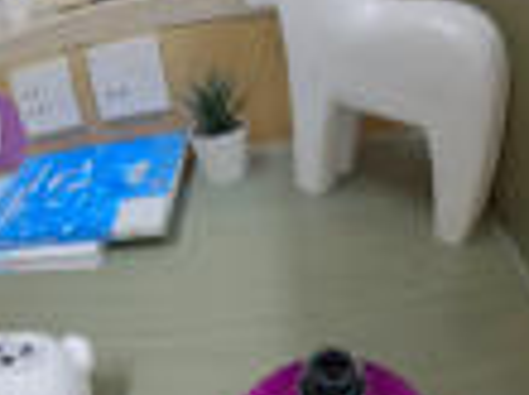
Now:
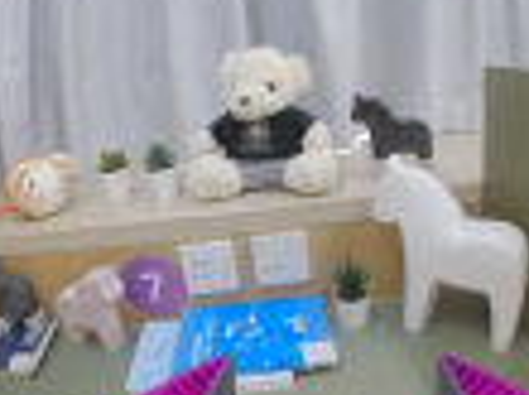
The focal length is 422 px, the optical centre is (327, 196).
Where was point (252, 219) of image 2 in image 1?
[90, 24]
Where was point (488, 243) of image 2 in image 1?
[422, 29]
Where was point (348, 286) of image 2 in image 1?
[210, 114]
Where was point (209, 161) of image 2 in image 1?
out of view
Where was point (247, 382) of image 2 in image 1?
[38, 256]
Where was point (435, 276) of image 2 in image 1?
[333, 93]
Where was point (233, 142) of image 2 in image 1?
out of view
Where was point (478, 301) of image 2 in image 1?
[430, 159]
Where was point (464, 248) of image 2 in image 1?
[377, 37]
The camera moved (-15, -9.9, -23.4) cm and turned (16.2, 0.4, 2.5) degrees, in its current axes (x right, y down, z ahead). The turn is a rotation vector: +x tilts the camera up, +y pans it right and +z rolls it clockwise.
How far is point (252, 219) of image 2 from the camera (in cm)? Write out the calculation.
Match in image 1: (90, 24)
Lens distortion: too large to triangulate
Estimated depth ~ 63.9 cm
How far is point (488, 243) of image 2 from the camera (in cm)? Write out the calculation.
Match in image 1: (422, 29)
Lens distortion: too large to triangulate
Estimated depth ~ 51.9 cm
